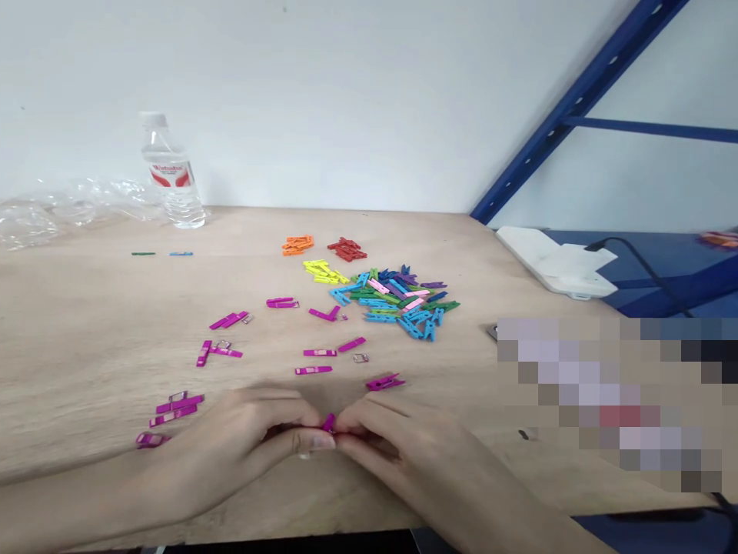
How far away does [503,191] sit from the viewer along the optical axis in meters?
0.67

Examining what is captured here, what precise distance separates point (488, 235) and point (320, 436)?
589 millimetres

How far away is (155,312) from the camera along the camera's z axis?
24.0cm

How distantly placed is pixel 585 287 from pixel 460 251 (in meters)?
0.17

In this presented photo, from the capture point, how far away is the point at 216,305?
0.27 meters

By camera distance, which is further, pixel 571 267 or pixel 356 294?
pixel 571 267

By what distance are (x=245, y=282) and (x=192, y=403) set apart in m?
0.19

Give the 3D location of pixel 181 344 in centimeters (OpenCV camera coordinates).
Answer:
(-19.9, 9.8, 22.3)

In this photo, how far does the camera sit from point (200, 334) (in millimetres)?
237

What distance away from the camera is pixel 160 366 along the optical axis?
201 mm

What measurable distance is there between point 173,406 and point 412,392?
0.22 m

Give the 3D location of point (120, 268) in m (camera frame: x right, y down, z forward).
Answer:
(-0.356, -0.015, 0.271)

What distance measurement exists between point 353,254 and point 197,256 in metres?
0.26

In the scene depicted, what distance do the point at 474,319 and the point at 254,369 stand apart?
11.15 inches

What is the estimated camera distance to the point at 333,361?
0.26 m

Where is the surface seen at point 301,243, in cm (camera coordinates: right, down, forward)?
(-11.9, -7.9, 42.0)

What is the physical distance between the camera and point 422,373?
0.28 meters

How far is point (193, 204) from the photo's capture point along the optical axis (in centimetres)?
35.1

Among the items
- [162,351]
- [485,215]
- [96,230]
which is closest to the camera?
[162,351]

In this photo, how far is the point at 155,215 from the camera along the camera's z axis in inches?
14.58

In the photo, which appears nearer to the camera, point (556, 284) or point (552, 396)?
point (552, 396)

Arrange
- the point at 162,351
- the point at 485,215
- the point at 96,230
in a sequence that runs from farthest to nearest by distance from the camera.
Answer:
the point at 485,215 > the point at 96,230 > the point at 162,351
